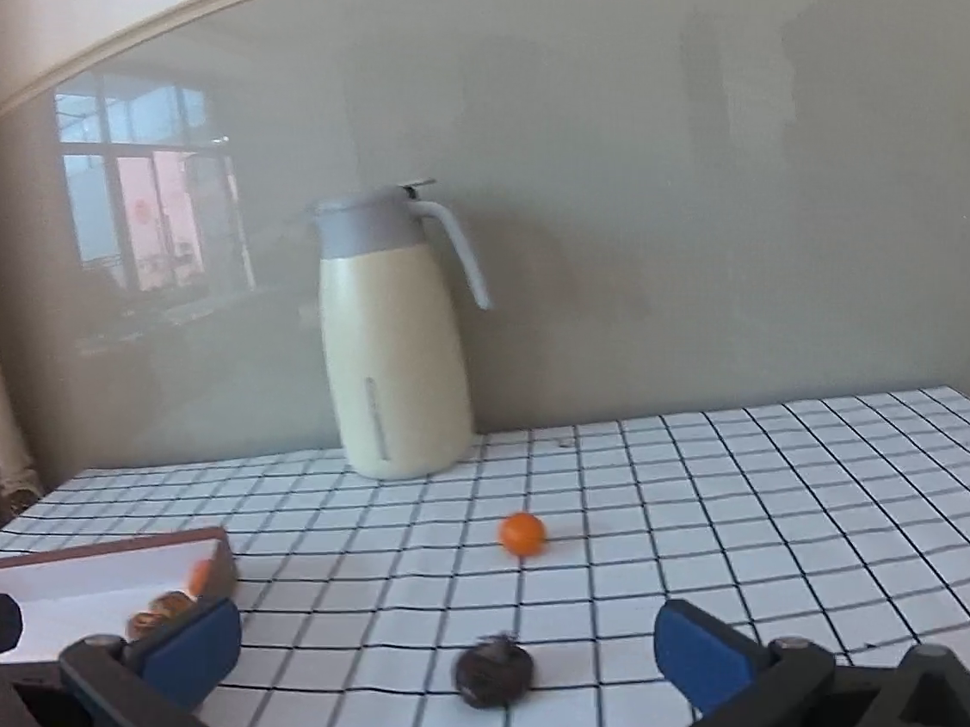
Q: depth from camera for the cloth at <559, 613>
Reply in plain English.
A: About 38.2 cm from the camera.
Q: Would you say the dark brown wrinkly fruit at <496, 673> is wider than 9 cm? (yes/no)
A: no
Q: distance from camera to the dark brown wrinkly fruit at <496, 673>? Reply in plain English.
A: About 31.6 cm.
